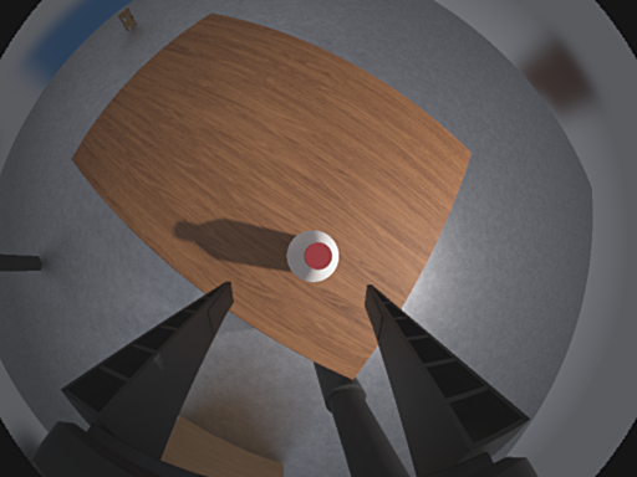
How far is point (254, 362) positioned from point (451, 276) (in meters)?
1.426

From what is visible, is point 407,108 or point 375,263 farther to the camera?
point 407,108

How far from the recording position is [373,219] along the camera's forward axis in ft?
1.469

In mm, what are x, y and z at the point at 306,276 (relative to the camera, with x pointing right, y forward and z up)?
(-15, 283, -48)

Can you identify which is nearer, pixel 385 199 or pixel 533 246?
pixel 385 199

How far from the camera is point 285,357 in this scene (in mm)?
1221

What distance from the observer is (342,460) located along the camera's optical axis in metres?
1.193

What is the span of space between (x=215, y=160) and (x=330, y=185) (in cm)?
24.0

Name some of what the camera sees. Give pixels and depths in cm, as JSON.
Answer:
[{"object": "bottle", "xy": [312, 256], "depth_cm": 24.2}]

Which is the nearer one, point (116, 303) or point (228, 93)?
point (228, 93)

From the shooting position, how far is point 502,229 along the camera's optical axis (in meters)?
1.529

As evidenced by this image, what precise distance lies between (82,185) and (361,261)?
2.118 metres

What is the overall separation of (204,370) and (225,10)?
3213 mm

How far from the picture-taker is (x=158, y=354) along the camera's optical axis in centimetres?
6.1

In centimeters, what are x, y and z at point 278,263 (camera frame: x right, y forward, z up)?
(-7.5, 41.5, -4.7)

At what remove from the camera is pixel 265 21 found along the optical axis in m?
1.388

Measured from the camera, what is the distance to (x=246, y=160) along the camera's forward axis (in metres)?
0.421

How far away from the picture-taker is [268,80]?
441 mm
